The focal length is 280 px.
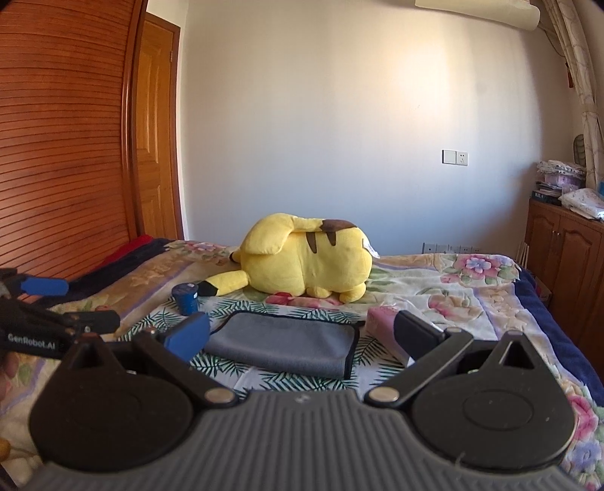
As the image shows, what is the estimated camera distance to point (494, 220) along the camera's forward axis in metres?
1.491

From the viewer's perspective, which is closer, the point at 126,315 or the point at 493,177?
the point at 126,315

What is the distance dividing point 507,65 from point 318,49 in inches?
49.97

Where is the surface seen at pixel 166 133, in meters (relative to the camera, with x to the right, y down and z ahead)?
(-0.993, -0.835, 1.735)

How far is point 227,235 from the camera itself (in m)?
2.018

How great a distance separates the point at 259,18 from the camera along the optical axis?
1450 mm

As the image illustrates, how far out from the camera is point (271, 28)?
1.465 meters

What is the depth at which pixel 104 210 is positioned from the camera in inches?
32.43

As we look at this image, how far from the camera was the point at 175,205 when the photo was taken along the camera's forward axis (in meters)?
1.932

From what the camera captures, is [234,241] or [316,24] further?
[234,241]

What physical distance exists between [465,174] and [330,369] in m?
1.548

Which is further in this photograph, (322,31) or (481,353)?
(322,31)

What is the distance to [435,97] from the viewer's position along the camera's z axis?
1.389 metres

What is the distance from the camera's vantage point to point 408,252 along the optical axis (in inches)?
67.66

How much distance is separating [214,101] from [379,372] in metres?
1.947

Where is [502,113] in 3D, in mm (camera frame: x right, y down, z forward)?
(1258, -853, 1278)

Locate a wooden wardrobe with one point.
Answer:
(63,150)

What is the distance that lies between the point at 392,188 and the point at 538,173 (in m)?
1.037
